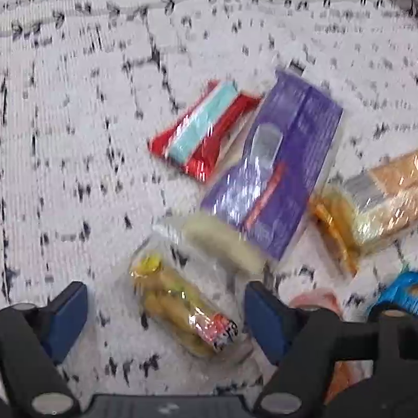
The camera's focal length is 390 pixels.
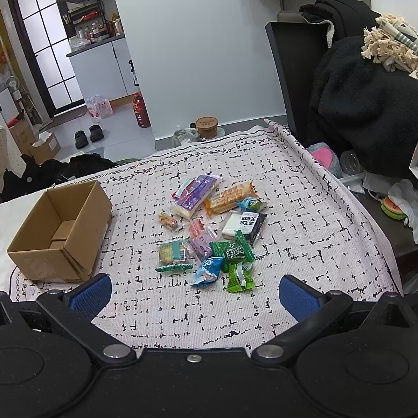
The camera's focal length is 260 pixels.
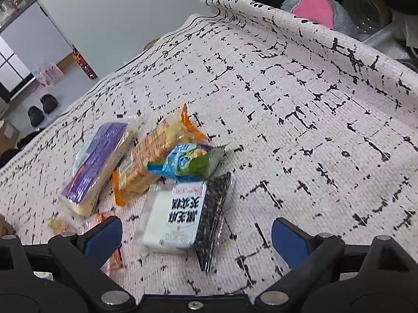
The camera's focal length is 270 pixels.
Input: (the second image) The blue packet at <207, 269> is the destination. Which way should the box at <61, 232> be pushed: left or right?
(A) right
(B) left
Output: A
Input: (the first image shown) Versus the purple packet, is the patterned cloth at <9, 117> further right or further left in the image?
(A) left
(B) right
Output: A
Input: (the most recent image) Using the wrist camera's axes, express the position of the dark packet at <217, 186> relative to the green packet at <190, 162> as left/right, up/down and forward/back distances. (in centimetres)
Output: right: 1.8 centimeters, down: 1.7 centimeters, back: 0.4 centimeters
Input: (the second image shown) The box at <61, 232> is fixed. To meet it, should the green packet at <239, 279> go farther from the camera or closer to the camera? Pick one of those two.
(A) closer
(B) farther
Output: B
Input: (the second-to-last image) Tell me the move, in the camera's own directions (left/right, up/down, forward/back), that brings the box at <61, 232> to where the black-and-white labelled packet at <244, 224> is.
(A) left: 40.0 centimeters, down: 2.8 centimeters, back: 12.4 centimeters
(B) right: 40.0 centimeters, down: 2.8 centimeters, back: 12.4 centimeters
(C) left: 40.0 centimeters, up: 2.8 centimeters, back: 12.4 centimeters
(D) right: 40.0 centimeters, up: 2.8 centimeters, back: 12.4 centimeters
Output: D
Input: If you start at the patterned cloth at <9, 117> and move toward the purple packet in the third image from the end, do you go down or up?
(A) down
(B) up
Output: A
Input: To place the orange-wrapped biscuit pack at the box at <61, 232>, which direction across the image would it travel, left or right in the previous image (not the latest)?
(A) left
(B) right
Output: A
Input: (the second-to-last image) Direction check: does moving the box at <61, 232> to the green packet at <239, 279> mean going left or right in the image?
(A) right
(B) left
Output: A
